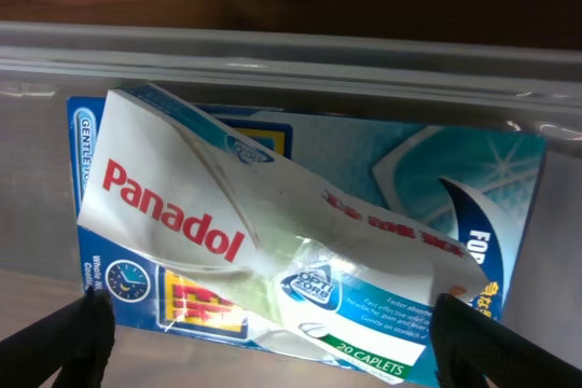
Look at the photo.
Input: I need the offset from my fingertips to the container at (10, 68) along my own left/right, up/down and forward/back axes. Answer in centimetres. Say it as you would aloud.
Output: thirteen centimetres left; six centimetres up; eleven centimetres forward
